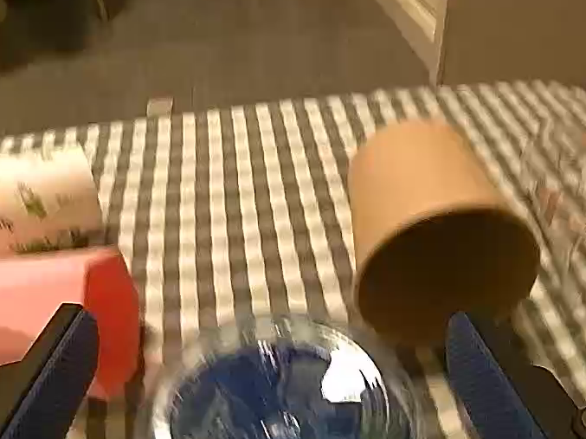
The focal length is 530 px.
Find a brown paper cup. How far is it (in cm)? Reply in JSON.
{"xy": [442, 244], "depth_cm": 27.5}
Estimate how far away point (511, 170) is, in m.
0.345
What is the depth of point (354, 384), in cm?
11.8
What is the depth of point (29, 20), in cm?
197.9
